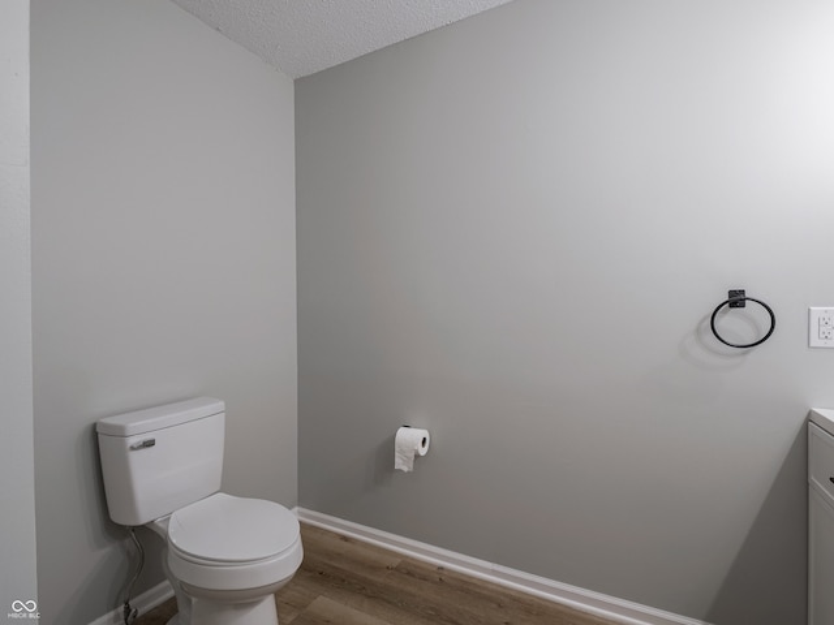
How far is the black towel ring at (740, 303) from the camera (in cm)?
141.5
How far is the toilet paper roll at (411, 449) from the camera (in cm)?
190.4
